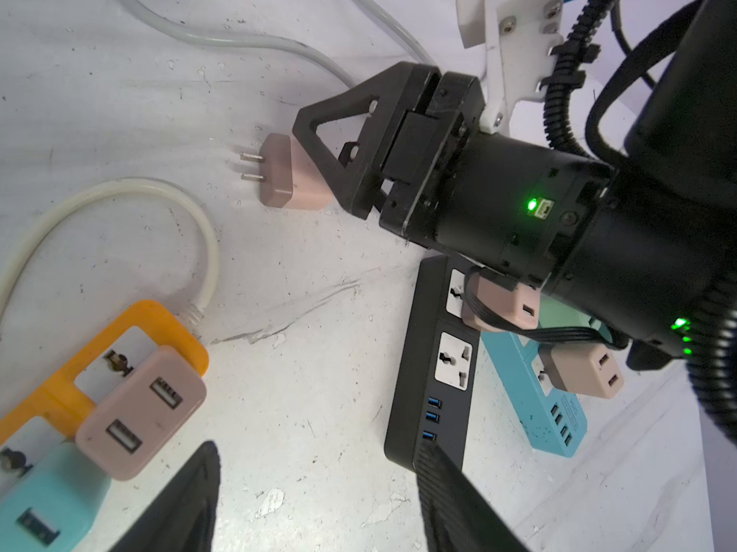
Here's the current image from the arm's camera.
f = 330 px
If this photo were rotated 360 degrees, which side would the teal plastic charger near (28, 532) be on, left or right?
=> left
Going to the black power strip near (429, 414) after the teal plastic charger, would the gripper head right or left?
=> right
To widen the gap between the orange plastic power strip near (57, 402) and the black power strip near (429, 414) by moving only the black power strip near (429, 414), should it be shoved left or right in the image?
=> right
Sweeping right in the camera image, does the gripper travel away from or toward the orange plastic power strip near (57, 402)?
=> away from
